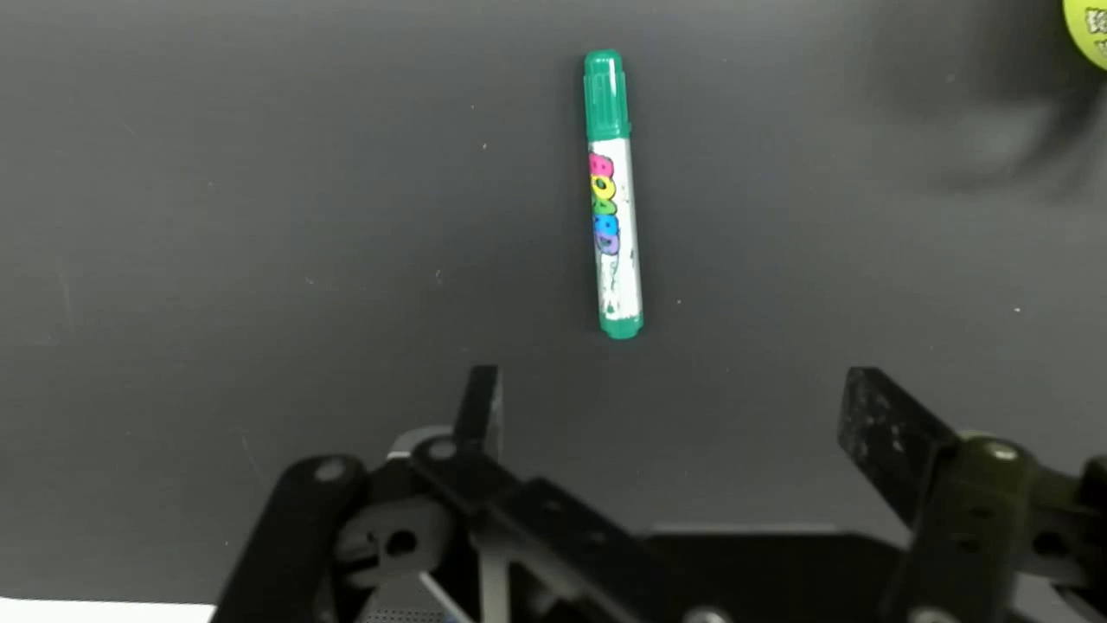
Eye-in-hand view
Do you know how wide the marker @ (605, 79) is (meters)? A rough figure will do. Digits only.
0.02
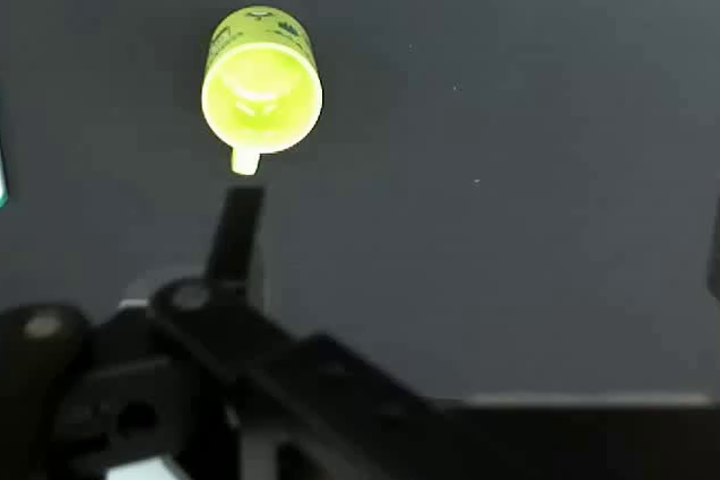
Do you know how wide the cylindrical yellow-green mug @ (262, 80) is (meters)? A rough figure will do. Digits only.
0.09
